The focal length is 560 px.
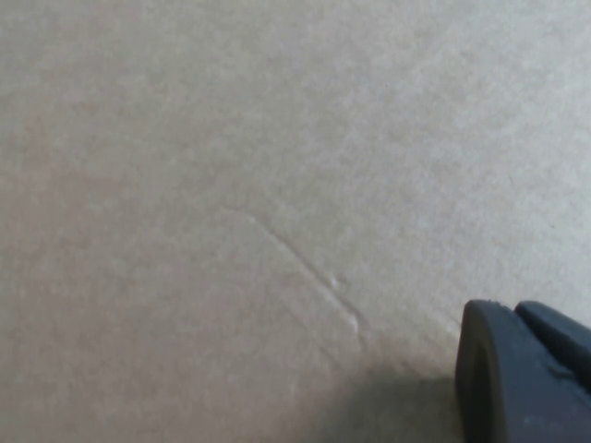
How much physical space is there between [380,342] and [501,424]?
0.154ft

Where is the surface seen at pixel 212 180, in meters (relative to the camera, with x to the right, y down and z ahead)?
(-0.021, -0.012, 0.139)

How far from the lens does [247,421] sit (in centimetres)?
11.3

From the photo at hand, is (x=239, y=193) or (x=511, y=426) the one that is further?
(x=239, y=193)

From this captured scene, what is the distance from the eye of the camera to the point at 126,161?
0.140 meters

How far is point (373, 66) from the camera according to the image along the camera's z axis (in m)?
0.159

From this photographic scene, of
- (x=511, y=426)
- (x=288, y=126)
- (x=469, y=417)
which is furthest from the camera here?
(x=288, y=126)

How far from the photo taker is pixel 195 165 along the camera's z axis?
0.461 feet

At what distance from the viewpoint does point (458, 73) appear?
0.160 metres

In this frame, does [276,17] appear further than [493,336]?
Yes

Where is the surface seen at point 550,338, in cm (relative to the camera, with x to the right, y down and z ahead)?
(4.4, 2.0, 9.9)

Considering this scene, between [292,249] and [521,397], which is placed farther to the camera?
[292,249]

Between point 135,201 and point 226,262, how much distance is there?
2.7cm

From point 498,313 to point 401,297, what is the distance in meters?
0.022

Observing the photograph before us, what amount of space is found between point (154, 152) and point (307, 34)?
5.9 centimetres

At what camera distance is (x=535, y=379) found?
86mm

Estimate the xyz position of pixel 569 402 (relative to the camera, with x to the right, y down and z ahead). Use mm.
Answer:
(38, 25, 80)

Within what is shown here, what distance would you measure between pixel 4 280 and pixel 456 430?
0.332 ft

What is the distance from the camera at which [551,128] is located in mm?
152

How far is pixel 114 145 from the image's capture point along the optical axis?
14.2 cm

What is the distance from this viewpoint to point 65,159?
14.0cm

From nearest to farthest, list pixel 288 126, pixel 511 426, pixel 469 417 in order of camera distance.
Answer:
pixel 511 426 < pixel 469 417 < pixel 288 126
